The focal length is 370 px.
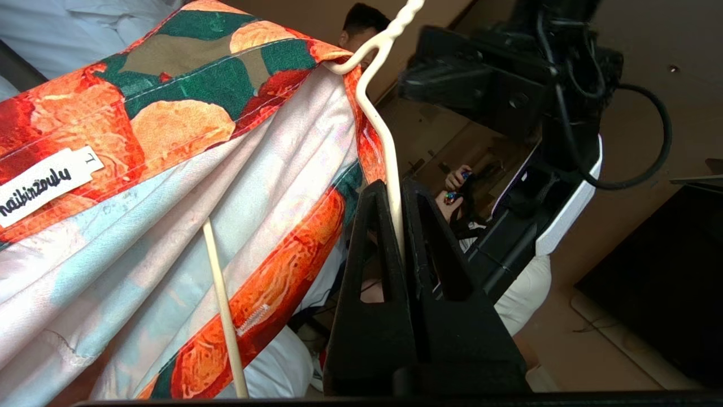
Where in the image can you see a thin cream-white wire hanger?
(387, 147)

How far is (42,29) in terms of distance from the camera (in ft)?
4.187

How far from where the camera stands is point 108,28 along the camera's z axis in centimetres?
130.4

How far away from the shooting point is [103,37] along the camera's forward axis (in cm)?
129.6

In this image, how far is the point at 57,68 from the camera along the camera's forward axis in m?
1.309

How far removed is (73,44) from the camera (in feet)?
4.192

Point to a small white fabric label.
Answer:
(45, 183)

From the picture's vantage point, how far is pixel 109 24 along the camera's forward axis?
1303 mm
